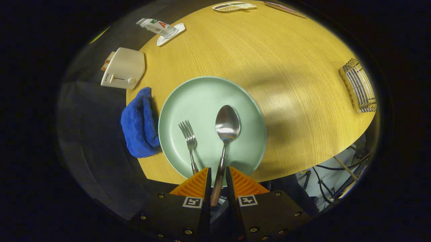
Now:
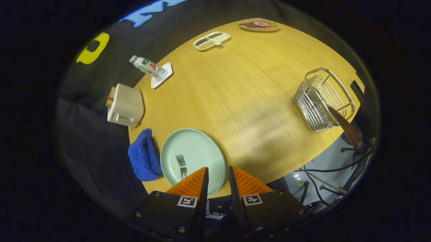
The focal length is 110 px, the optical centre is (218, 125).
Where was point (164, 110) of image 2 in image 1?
[170, 65]
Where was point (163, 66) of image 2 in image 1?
[174, 26]
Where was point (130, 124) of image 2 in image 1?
[127, 86]
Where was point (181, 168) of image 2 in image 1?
[189, 142]
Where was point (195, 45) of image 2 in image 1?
[215, 8]
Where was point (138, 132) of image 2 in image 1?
[136, 93]
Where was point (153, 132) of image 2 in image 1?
[153, 91]
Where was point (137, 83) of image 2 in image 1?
[141, 47]
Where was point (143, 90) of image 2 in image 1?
[147, 51]
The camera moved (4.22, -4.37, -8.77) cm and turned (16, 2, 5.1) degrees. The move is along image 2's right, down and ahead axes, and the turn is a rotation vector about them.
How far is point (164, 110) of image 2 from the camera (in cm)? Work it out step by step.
Match in image 1: (170, 65)
Lens distortion: too large to triangulate
Estimated depth ≈ 35.9 cm
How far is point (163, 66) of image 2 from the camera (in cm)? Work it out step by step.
Match in image 1: (174, 26)
Lens distortion: too large to triangulate
Estimated depth ≈ 43.9 cm
